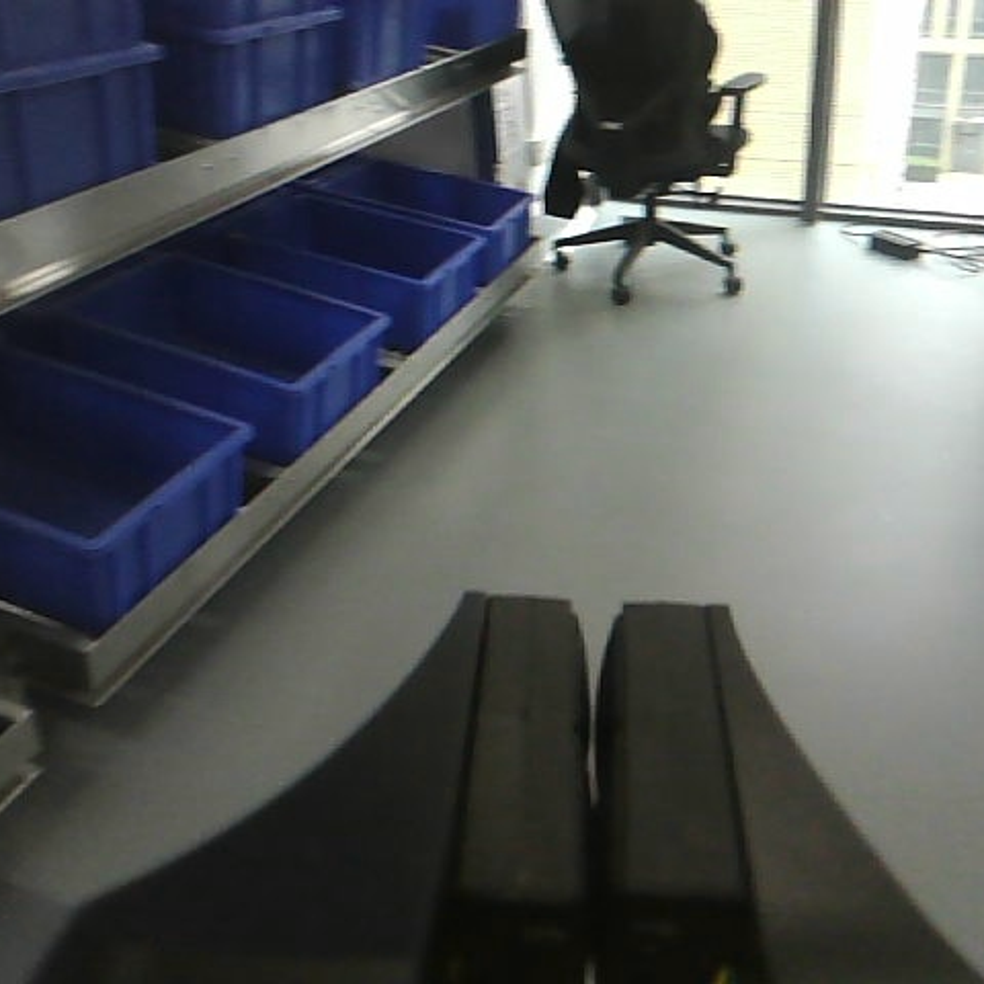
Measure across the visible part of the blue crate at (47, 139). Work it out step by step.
Actual size ≈ 12.4 cm
Edge pixels: (34, 68), (59, 195)
Size in the image = √((59 - 34)² + (195 - 68)²) = 129 px
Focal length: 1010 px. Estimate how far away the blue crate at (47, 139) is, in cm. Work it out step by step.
Depth = focal length · actual size / size in the image = 1010 · 12.4 / 129 = 97.1 cm
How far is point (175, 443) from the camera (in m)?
1.513
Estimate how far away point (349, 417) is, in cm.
183.4
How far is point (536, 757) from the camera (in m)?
0.090
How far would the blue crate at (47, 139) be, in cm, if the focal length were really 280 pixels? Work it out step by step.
Depth = focal length · actual size / size in the image = 280 · 12.4 / 129 = 26.9 cm
